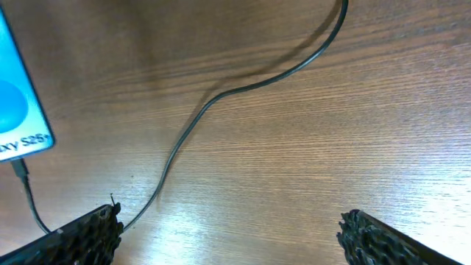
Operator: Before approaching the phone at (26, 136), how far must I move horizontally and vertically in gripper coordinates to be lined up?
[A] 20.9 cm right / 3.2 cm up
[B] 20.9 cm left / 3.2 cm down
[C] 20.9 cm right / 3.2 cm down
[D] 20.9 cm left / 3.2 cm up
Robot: [B] 20.9 cm left / 3.2 cm down
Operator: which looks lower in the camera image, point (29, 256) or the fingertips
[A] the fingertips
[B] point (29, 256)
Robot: [B] point (29, 256)
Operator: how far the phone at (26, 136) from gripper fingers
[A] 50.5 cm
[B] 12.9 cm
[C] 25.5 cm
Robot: [C] 25.5 cm
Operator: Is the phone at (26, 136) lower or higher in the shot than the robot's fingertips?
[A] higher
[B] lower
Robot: [A] higher
